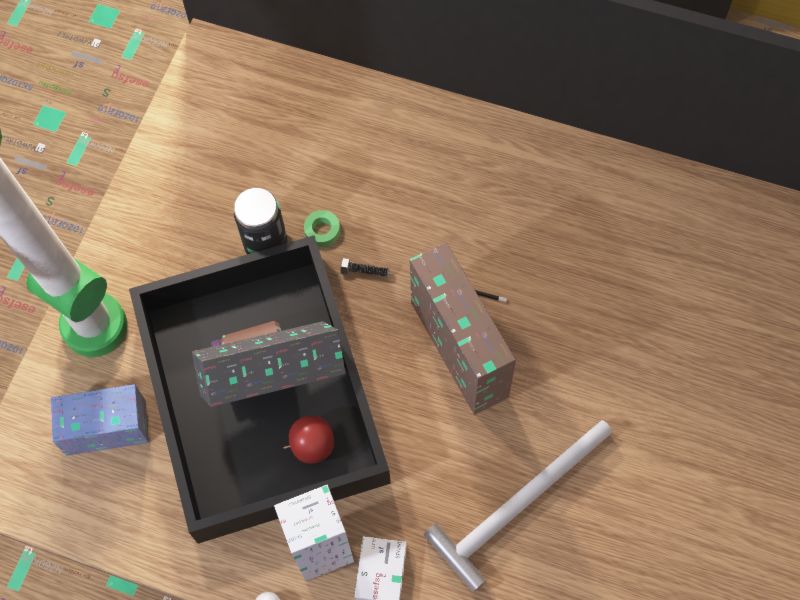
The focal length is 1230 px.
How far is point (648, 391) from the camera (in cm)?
189.7
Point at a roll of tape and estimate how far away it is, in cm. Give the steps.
Pixel: (322, 218)
Endpoints: (304, 228), (339, 228)
Size in pixels = 339 - 304 = 35 px
Actual size ≈ 5.7 cm
Distance = focal length · actual size / size in pixels = 1230 · 5.7 / 35 = 200.3 cm
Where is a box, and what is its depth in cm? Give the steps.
Pixel: (461, 328)
Endpoints: (420, 255), (502, 400)
Size in pixels = √((502 - 420)² + (400 - 255)²) = 167 px
Actual size ≈ 25.9 cm
Distance = focal length · actual size / size in pixels = 1230 · 25.9 / 167 = 190.8 cm
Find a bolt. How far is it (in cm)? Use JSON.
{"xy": [362, 268], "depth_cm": 197.2}
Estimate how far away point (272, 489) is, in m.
1.846
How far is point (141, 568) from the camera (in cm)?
180.7
